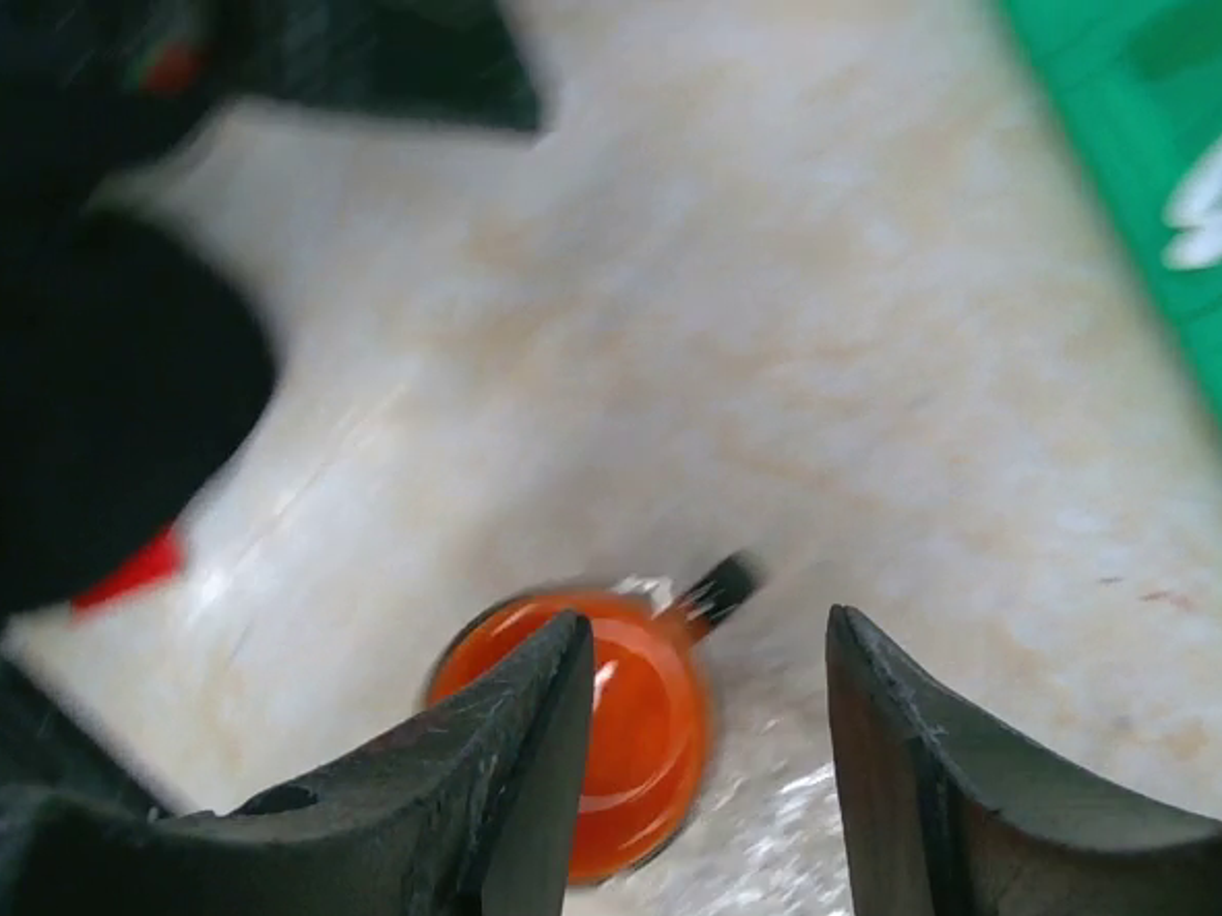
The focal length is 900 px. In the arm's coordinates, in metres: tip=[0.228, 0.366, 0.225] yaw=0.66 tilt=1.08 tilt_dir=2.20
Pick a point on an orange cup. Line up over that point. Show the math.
Orange cup: pixel (652, 701)
Where the gripper would land: (695, 655)
Gap right in the image ≈ -0.013 m
Gap up in the image ≈ -0.014 m
Image right, in the arm's axes = (cos(yaw), sin(yaw)) = (cos(0.66), sin(0.66)) = (0.790, 0.613)
Image up, in the arm's axes = (-sin(yaw), cos(yaw)) = (-0.613, 0.790)
Move = gap right · image right + gap up · image up = -0.013 · (0.790, 0.613) + (-0.014) · (-0.613, 0.790) = (-0.002, -0.019) m
New position = tip + move = (0.228, 0.366) + (-0.002, -0.019) = (0.226, 0.347) m
Length of the move = √((-0.002)² + (-0.019)²) = 0.019 m
Lined up before moving (within 0.02 m)? 0.019 < 0.02, so yes
